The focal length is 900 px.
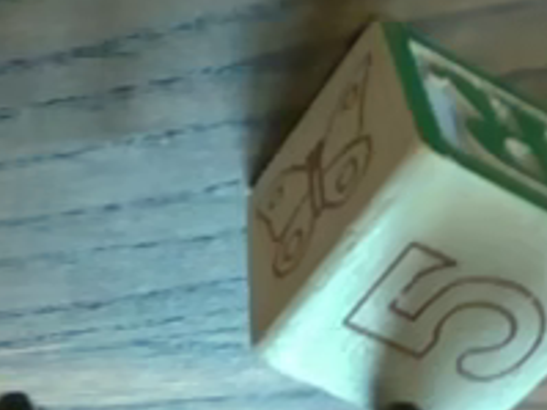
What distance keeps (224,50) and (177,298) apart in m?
0.040

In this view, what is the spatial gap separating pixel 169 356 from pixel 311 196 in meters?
0.049

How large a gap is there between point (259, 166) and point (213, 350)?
0.110 ft

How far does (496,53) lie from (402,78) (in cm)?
2.2

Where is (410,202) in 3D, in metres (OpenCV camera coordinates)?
(0.013, 0.000, 0.084)

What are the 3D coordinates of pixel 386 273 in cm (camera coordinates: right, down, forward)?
(1.1, 0.7, 8.9)

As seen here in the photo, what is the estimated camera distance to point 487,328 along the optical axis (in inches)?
3.67

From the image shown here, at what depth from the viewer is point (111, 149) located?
0.375 feet

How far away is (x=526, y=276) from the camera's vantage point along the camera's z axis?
0.090 m

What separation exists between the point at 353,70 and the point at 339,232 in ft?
0.077

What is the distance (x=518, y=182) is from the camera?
0.087 meters

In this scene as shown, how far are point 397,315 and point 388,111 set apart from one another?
2.0 cm

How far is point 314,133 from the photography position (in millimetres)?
106

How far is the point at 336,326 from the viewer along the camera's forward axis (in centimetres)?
9.3

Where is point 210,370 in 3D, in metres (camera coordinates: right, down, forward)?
(-0.010, 0.025, 0.138)

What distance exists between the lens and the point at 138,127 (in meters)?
0.113

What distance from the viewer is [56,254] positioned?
124mm

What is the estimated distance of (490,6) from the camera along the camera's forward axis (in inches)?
4.11
